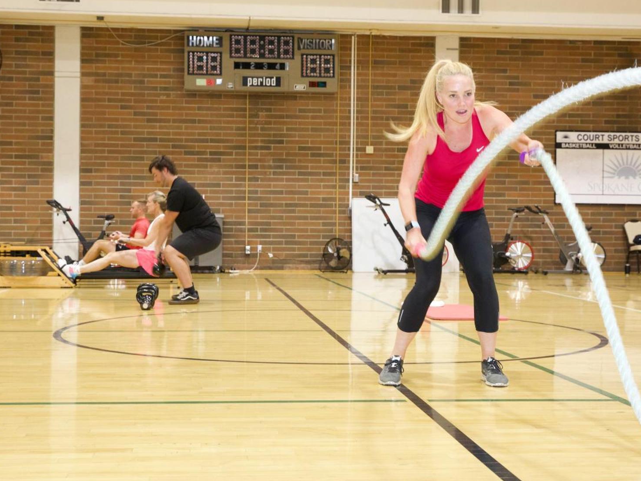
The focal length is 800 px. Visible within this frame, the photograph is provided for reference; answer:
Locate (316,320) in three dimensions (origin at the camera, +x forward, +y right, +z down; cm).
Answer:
(636, -4, 63)

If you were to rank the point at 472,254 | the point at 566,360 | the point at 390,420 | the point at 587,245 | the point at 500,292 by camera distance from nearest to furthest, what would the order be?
the point at 587,245 → the point at 390,420 → the point at 472,254 → the point at 566,360 → the point at 500,292

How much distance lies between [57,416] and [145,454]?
2.08 feet

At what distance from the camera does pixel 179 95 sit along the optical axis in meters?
12.9

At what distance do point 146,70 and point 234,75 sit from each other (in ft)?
4.82

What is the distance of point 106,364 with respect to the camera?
13.7ft

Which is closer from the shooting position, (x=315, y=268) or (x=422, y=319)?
(x=422, y=319)

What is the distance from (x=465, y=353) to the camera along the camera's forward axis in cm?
472

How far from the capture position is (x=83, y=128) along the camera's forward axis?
1270 cm

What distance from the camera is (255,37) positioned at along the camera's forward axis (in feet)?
41.0

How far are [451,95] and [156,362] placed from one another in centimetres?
211

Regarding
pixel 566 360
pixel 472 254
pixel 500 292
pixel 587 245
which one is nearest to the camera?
pixel 587 245

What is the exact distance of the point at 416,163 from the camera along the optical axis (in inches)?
139

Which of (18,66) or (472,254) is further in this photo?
(18,66)

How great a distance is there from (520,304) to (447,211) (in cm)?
504

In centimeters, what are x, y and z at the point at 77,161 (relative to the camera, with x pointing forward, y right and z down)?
(1266, -386, -125)

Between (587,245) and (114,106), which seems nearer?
(587,245)

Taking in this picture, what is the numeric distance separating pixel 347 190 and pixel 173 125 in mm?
3032

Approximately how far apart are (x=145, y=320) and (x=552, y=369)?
3.23 m

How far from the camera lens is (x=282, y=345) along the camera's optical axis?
4.94m

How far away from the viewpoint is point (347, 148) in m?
13.3

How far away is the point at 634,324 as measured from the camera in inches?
240

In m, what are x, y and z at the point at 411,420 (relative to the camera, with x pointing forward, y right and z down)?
(3.02, 0.34, 0.68)
